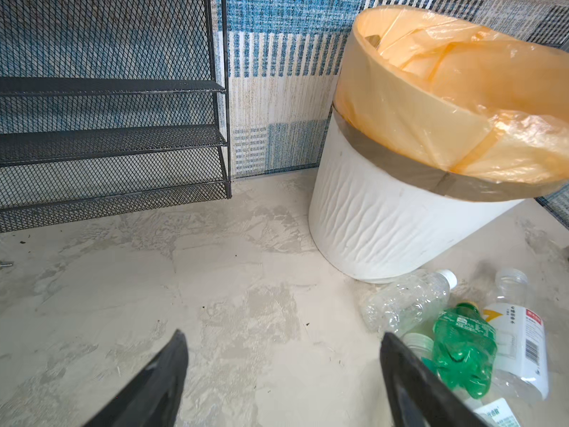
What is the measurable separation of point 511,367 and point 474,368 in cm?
8.1

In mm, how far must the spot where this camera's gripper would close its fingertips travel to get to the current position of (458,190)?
205

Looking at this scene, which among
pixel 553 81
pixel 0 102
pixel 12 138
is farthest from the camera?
pixel 12 138

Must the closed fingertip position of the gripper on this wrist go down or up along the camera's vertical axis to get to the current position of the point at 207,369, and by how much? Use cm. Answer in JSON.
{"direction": "down", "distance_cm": 14.0}

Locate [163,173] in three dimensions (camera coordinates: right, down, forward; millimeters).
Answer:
(-228, -71, 449)

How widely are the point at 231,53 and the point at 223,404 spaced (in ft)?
1.46

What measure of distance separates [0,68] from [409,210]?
502 mm

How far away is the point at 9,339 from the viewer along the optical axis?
0.997 feet

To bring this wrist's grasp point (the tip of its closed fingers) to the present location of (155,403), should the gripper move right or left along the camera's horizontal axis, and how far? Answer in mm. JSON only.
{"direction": "left", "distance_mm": 37}

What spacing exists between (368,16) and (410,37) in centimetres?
9.1

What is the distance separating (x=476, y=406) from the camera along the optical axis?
0.32m

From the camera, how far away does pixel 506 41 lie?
11.83 inches

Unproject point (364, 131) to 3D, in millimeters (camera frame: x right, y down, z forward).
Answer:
(79, -76, 233)

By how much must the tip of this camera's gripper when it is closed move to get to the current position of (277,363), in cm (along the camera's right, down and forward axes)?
(-0.9, 14.0, 23.3)

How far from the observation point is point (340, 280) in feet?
1.34

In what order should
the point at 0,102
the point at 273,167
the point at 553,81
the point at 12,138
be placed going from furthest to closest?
the point at 273,167 > the point at 12,138 > the point at 0,102 > the point at 553,81

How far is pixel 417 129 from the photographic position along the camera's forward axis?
0.19m

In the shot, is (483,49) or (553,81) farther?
(483,49)

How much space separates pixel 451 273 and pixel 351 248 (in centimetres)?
18.3

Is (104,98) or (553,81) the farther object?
(104,98)

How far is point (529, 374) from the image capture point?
0.989ft

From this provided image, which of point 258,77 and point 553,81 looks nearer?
point 553,81

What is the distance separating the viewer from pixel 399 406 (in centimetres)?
8.3

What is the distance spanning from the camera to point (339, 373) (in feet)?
1.09

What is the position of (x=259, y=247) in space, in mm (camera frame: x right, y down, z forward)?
(-44, 55, 424)

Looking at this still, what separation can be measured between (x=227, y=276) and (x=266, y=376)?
5.59 inches

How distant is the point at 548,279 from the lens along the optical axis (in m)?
0.47
